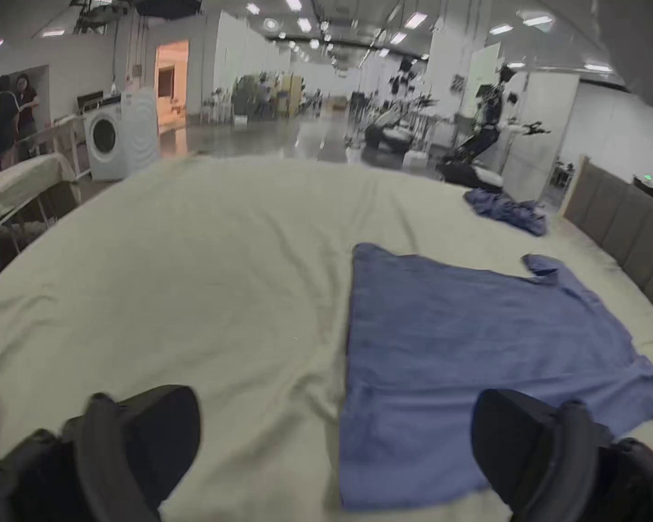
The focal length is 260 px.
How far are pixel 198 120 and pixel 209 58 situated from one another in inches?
68.33

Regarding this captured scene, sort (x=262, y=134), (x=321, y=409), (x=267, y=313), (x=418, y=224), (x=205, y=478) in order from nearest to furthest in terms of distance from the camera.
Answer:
(x=205, y=478) → (x=321, y=409) → (x=267, y=313) → (x=418, y=224) → (x=262, y=134)

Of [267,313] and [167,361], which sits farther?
[267,313]

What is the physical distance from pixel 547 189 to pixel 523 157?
60.3cm

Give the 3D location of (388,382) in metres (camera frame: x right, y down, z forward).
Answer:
(0.063, 0.125, 0.242)

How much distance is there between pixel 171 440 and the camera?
0.064 meters

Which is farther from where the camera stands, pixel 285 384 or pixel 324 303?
pixel 324 303

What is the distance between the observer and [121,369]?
0.210 m

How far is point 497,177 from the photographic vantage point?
2309 millimetres

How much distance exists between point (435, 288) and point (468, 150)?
8.652ft

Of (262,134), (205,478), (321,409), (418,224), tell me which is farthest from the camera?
(262,134)

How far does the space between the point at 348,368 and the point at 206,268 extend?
0.256m

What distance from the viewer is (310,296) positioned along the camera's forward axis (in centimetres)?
34.2

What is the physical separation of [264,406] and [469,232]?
60.6 centimetres

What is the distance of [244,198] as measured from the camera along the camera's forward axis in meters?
0.596

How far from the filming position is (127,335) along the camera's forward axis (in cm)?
24.7

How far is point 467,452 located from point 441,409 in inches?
2.12

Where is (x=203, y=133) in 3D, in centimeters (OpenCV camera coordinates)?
(-247.6, -255.4, 442.3)

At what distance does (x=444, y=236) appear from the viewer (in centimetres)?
54.8

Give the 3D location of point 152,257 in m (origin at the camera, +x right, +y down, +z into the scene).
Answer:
(-0.293, -0.007, 0.373)

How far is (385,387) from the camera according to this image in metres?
0.237

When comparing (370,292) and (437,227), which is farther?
(437,227)

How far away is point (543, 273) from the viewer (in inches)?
18.16
